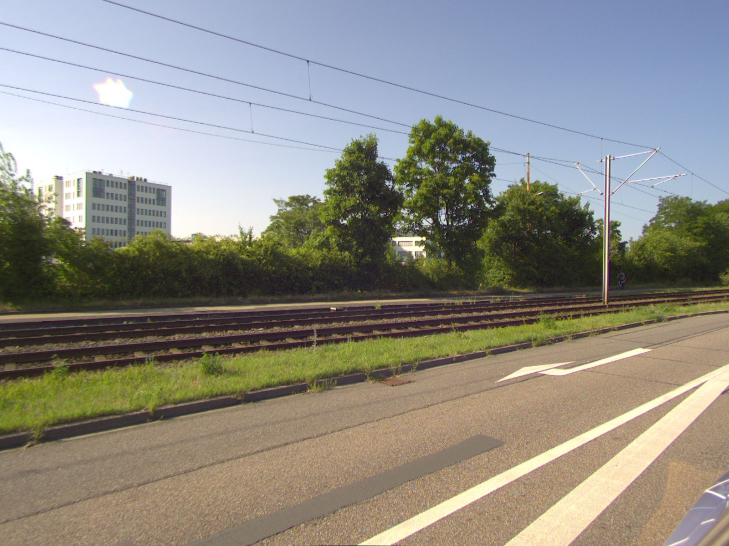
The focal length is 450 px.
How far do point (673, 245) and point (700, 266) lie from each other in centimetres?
1168

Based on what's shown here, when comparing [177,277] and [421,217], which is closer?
[177,277]

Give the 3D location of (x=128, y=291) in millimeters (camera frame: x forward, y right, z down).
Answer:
(19427, -10247, 779)

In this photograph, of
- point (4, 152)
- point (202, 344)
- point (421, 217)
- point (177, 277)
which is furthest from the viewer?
point (421, 217)

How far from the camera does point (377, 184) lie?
25.4 meters

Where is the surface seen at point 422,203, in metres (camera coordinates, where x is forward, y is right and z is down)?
(30.76, 3.90, -4.57)

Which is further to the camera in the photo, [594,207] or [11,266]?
[594,207]

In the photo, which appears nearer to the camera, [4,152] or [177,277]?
[4,152]

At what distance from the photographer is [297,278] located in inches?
939

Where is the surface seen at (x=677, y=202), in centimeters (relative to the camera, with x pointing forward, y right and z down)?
(6232, 4260, -928)

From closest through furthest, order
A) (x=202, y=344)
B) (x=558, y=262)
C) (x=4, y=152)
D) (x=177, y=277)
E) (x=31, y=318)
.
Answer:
(x=202, y=344) → (x=31, y=318) → (x=4, y=152) → (x=177, y=277) → (x=558, y=262)

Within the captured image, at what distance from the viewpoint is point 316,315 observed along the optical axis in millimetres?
15659

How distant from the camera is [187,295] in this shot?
20.7 m

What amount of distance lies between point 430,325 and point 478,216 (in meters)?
18.8

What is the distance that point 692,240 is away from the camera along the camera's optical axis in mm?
56385

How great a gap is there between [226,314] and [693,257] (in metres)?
62.4

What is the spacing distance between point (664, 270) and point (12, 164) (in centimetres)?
6277

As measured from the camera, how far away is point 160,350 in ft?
30.0

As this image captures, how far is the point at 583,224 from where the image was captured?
41.1m

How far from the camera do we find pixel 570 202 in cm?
4042

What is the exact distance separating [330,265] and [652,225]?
4915cm

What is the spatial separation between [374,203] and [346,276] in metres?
4.31

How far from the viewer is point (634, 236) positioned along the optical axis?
51010 mm
